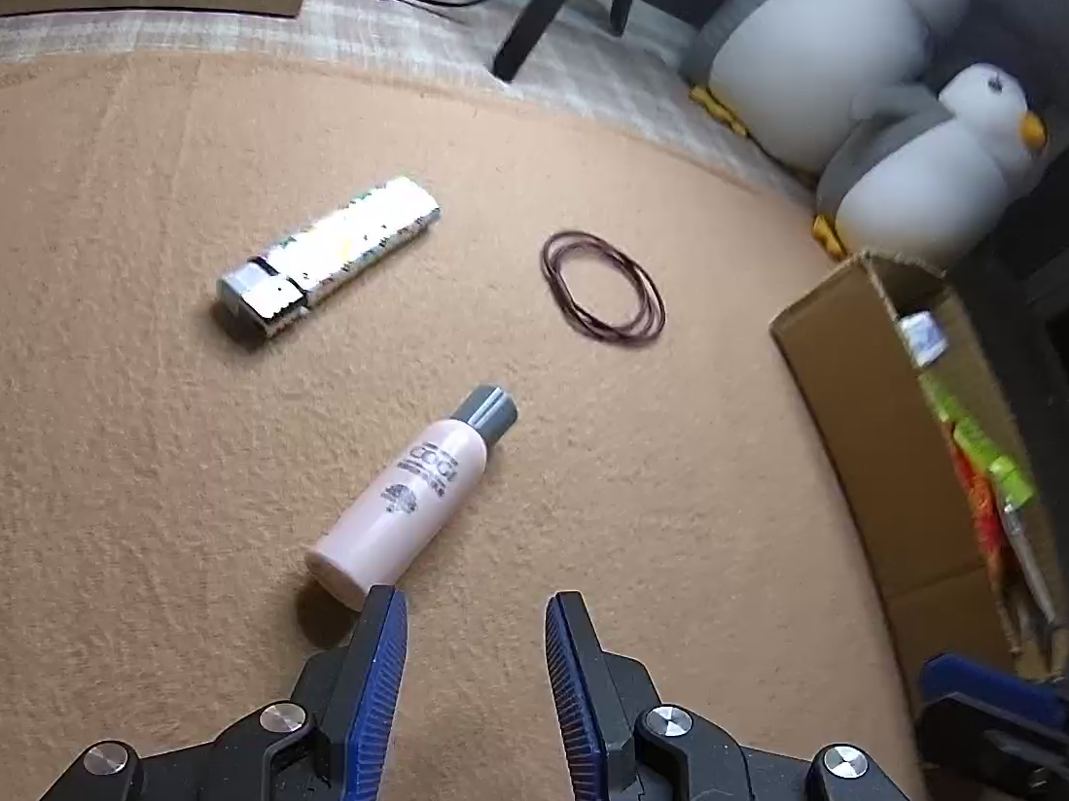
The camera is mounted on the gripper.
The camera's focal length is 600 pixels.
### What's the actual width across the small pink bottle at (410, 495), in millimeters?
That'd be about 21 mm.

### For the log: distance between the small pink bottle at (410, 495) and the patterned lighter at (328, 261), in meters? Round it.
Around 0.08 m.

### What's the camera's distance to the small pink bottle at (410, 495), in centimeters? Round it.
Close to 14 cm.

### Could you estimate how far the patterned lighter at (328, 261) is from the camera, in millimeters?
Depth: 169 mm.

